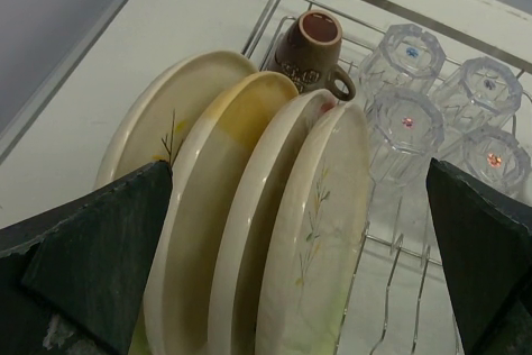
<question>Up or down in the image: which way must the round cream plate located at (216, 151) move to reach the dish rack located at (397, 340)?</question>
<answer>Down.</answer>
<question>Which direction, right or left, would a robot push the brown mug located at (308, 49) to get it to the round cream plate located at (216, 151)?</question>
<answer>Left.</answer>
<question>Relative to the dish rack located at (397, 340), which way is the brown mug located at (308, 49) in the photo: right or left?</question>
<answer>Left.</answer>
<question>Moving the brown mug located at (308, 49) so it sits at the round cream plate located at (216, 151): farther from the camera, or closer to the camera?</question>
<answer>Closer.</answer>
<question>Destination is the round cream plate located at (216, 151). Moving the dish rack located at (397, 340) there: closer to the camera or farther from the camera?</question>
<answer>Closer.</answer>
